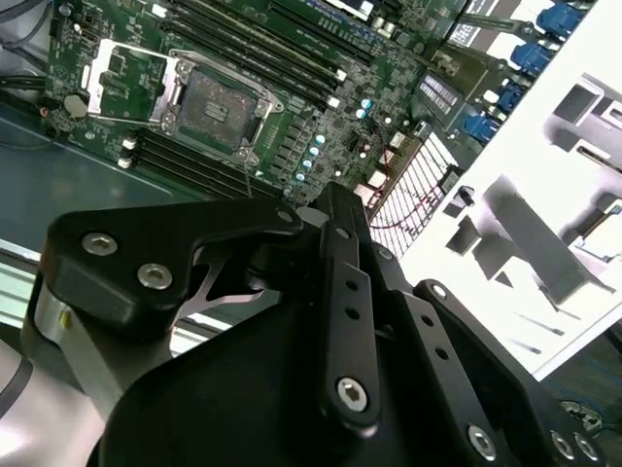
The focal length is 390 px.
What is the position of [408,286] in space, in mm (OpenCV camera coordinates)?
(31, 17, 119)

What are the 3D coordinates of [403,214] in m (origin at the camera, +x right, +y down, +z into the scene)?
(0.067, -0.011, 0.276)

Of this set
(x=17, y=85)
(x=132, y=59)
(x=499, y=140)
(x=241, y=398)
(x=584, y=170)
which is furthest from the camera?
(x=584, y=170)

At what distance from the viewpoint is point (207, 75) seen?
0.320 meters

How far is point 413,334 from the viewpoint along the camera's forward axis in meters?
0.089

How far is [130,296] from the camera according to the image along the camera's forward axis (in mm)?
68

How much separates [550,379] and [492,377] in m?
2.129

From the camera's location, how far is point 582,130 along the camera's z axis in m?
0.347

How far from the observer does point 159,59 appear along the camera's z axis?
1.043ft

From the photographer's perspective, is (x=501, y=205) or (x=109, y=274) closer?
(x=109, y=274)

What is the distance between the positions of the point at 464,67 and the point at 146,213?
22.6 centimetres

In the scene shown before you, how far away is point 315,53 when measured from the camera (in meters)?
0.309

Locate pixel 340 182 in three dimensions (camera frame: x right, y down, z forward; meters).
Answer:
(0.029, -0.046, 0.369)

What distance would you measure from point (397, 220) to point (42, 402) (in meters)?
0.402

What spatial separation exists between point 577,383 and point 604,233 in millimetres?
1868

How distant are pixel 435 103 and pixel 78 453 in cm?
47.5

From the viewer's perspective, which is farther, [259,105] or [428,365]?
[259,105]

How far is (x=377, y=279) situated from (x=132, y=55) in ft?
1.009

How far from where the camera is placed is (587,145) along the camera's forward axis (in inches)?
13.02

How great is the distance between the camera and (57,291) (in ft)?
0.237

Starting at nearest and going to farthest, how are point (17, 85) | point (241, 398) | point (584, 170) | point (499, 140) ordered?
point (241, 398) → point (499, 140) → point (17, 85) → point (584, 170)

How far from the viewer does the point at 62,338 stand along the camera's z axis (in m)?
0.077
